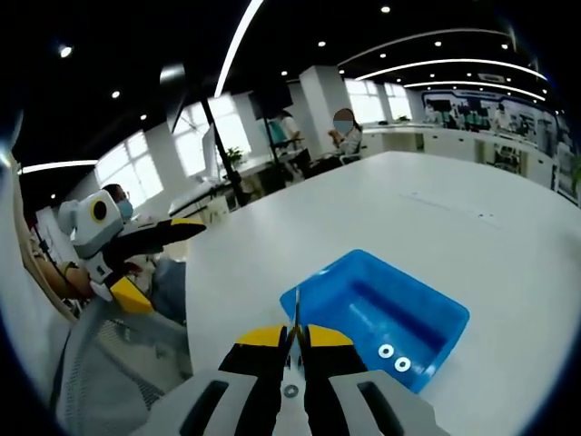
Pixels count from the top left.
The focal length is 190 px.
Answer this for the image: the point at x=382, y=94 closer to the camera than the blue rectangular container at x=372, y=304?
No
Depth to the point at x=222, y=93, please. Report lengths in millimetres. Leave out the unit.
3206
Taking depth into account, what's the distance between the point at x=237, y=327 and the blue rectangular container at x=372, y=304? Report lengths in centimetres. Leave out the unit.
18.7
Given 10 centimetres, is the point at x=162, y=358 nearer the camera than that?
No
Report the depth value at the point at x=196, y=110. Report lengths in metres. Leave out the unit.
3.111
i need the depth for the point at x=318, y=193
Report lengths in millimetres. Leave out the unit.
615
